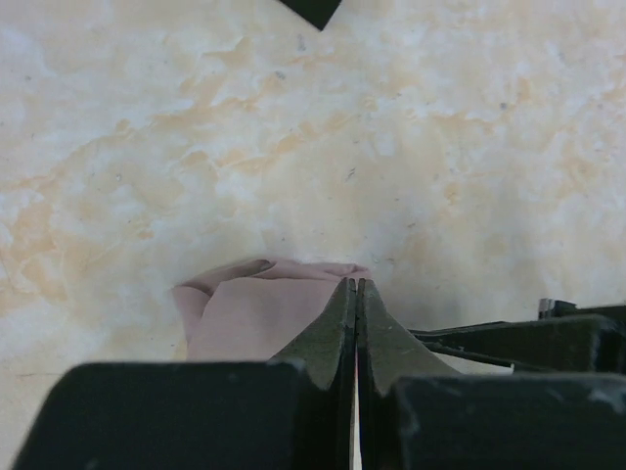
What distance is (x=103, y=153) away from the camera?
21.0cm

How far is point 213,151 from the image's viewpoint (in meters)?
0.227

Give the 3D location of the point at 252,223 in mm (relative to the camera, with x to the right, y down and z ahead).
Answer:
(-31, -6, 229)

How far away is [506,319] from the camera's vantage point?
274mm

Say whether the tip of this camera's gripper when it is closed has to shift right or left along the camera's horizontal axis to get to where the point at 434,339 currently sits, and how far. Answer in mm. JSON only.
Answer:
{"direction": "right", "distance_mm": 42}

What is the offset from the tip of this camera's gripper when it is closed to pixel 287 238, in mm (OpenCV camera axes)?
(-29, -17, 85)

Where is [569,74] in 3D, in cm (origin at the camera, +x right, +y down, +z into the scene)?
(21.1, -13.2, 32.5)

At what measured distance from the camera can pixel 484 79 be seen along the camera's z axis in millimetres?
294

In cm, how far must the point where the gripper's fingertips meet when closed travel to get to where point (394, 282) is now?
10.8

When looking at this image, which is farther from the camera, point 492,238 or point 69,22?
point 492,238

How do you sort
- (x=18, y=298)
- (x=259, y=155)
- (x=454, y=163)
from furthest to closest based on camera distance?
1. (x=454, y=163)
2. (x=259, y=155)
3. (x=18, y=298)

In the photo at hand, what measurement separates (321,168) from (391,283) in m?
0.079

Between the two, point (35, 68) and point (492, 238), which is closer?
point (35, 68)

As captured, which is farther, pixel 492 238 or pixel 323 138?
pixel 492 238

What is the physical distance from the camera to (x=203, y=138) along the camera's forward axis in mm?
226

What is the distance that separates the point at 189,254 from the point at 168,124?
66 mm

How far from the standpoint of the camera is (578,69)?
1.078 ft

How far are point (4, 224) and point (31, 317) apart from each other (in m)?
0.042

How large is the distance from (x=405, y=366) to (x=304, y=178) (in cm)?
17.5

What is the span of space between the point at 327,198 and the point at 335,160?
0.078ft

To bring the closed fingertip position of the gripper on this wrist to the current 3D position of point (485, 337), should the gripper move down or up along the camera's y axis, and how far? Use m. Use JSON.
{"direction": "down", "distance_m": 0.025}

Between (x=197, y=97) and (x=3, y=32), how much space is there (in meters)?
0.084

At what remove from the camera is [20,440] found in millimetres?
187

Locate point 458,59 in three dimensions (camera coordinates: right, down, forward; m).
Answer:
(0.102, -0.124, 0.288)

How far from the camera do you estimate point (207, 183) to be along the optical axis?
0.224 meters

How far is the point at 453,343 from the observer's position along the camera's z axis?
0.614 feet

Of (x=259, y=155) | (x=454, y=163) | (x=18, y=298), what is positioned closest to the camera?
(x=18, y=298)
